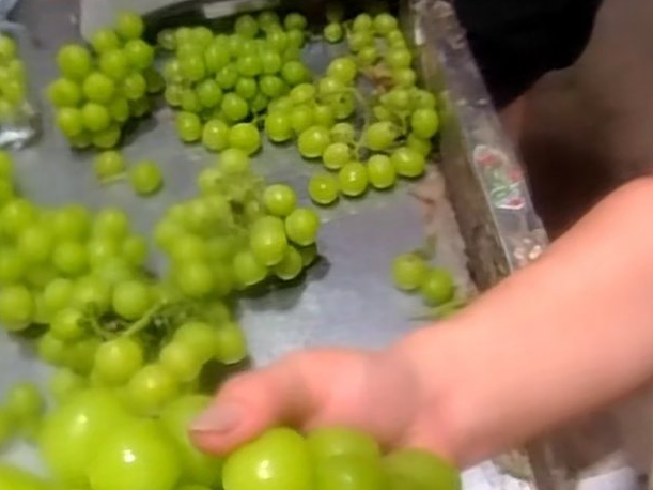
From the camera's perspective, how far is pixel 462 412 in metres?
0.277

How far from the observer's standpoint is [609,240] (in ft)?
1.107

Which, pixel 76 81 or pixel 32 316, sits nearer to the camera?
pixel 32 316

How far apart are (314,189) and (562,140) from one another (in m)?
1.500

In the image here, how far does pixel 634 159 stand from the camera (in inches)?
77.21

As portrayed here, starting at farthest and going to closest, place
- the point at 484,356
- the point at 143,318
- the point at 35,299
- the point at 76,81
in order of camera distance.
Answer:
1. the point at 76,81
2. the point at 35,299
3. the point at 143,318
4. the point at 484,356

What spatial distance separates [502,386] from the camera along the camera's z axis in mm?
289

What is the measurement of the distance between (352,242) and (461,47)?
19.5cm

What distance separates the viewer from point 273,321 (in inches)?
22.97

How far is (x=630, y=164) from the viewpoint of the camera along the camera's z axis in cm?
197.5

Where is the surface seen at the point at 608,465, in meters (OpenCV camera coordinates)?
(0.158, 0.123, 0.415)

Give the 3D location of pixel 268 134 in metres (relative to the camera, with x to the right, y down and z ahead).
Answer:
(-0.053, -0.103, 0.707)

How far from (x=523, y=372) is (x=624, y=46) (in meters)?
2.327

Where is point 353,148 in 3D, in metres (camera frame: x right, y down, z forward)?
(0.025, -0.087, 0.679)

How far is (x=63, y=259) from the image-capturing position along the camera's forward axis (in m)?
0.567

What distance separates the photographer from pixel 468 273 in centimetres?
60.2

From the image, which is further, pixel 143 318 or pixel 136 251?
pixel 136 251

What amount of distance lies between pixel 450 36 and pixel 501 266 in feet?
0.805

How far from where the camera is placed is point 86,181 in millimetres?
717

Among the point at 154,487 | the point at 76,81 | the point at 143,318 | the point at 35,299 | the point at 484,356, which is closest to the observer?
the point at 154,487

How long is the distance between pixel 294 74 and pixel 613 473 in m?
0.469

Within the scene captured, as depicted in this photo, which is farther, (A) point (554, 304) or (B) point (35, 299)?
(B) point (35, 299)

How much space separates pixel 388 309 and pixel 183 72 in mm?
305
